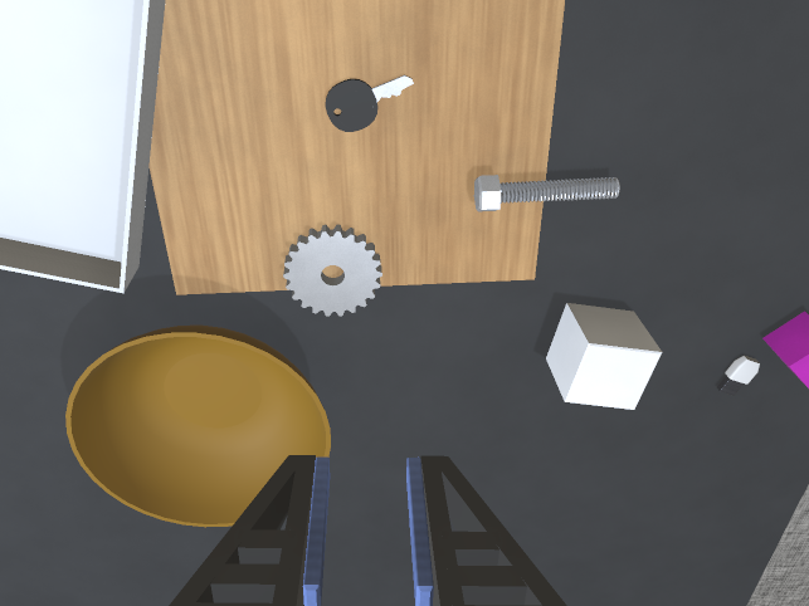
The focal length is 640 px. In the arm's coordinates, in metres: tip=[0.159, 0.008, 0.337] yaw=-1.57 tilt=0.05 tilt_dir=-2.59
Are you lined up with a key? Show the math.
Key: at (360, 101)
Going straight down, the gripper lands at: (354, 85)
Offset right in the image ≈ 0.002 m
Offset up in the image ≈ -0.008 m
Image right, in the arm's axes = (cos(yaw), sin(yaw)) = (cos(-1.57), sin(-1.57)) = (0.001, -1.000)
Image up, in the arm's axes = (-sin(yaw), cos(yaw)) = (1.000, 0.001)
Move = offset right × image right + offset up × image up = 0.002 × (0.001, -1.000) + (-0.008) × (1.000, 0.001) = (-0.008, -0.002) m
Goal = tip + move = (0.159, 0.008) + (-0.008, -0.002) = (0.151, 0.006) m
Length of the move = √((-0.008)² + (-0.002)²) = 0.008 m
Lined up (within 0.02 m)? 0.008 < 0.02, so yes
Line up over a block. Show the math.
Block: at (602, 356)
Going straight down, the gripper lands at: (354, 85)
Offset right in the image ≈ 0.140 m
Offset up in the image ≈ -0.147 m
Image right, in the arm's axes = (cos(yaw), sin(yaw)) = (cos(-1.57), sin(-1.57)) = (0.001, -1.000)
Image up, in the arm's axes = (-sin(yaw), cos(yaw)) = (1.000, 0.001)
Move = offset right × image right + offset up × image up = 0.140 × (0.001, -1.000) + (-0.147) × (1.000, 0.001) = (-0.147, -0.140) m
Goal = tip + move = (0.159, 0.008) + (-0.147, -0.140) = (0.012, -0.132) m
Length of the move = √((-0.147)² + (-0.140)²) = 0.203 m
Already lined up (within 0.02 m)? 0.203 ≥ 0.02, so no
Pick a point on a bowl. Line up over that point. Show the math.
Bowl: at (193, 423)
Going straight down, the gripper lands at: (354, 85)
Offset right in the image ≈ -0.115 m
Offset up in the image ≈ -0.230 m
Image right, in the arm's axes = (cos(yaw), sin(yaw)) = (cos(-1.57), sin(-1.57)) = (0.001, -1.000)
Image up, in the arm's axes = (-sin(yaw), cos(yaw)) = (1.000, 0.001)
Move = offset right × image right + offset up × image up = -0.115 × (0.001, -1.000) + (-0.230) × (1.000, 0.001) = (-0.230, 0.115) m
Goal = tip + move = (0.159, 0.008) + (-0.230, 0.115) = (-0.071, 0.123) m
Length of the move = √((-0.230)² + 0.115²) = 0.257 m
Already lined up (within 0.02 m)? 0.257 ≥ 0.02, so no
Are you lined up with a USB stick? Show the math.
USB stick: at (739, 375)
Going straight down, the gripper lands at: (354, 85)
Offset right in the image ≈ 0.251 m
Offset up in the image ≈ -0.193 m
Image right, in the arm's axes = (cos(yaw), sin(yaw)) = (cos(-1.57), sin(-1.57)) = (0.001, -1.000)
Image up, in the arm's axes = (-sin(yaw), cos(yaw)) = (1.000, 0.001)
Move = offset right × image right + offset up × image up = 0.251 × (0.001, -1.000) + (-0.193) × (1.000, 0.001) = (-0.193, -0.251) m
Goal = tip + move = (0.159, 0.008) + (-0.193, -0.251) = (-0.034, -0.243) m
Length of the move = √((-0.193)² + (-0.251)²) = 0.317 m
Lined up (within 0.02 m)? 0.317 ≥ 0.02, so no
